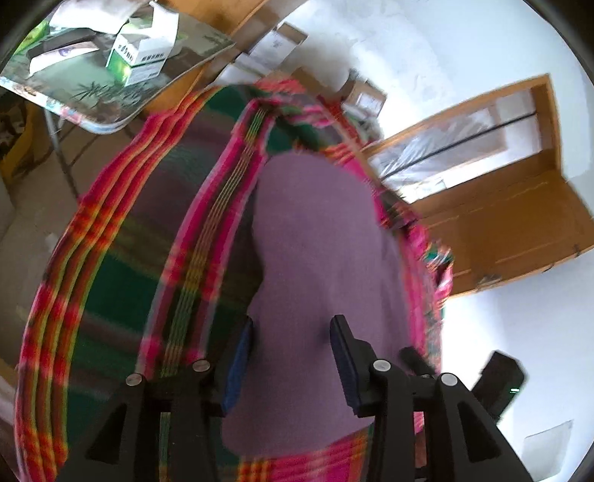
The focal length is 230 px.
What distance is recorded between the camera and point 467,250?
50.14 inches

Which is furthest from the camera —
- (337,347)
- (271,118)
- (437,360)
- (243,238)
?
(437,360)

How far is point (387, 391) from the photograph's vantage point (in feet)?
0.21

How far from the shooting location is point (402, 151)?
1.68 m

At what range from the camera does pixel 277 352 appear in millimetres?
112

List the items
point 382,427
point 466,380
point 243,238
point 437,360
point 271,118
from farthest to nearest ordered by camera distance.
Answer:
point 466,380, point 437,360, point 271,118, point 243,238, point 382,427

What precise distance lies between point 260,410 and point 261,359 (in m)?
0.03

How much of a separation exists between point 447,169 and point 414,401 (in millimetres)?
2210

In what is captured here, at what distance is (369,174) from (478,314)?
1504mm

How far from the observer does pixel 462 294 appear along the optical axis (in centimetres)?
115.1

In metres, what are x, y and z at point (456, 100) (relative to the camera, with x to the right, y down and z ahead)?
(0.966, -0.884, 0.971)

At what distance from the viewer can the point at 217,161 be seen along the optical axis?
169mm

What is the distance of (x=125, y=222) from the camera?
10.9 cm

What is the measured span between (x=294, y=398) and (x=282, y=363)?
0.02 m

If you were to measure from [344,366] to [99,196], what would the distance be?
0.532ft

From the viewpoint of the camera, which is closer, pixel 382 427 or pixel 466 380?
pixel 382 427

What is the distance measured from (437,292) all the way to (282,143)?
0.64 meters

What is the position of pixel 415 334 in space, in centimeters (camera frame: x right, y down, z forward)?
(22.9, 17.4, 38.0)

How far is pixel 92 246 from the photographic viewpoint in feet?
0.30

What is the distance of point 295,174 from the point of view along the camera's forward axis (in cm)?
17.5

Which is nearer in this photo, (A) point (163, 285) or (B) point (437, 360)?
(A) point (163, 285)

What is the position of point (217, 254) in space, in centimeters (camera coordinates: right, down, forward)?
(-5.2, 0.9, 14.8)

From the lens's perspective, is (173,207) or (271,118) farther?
(271,118)
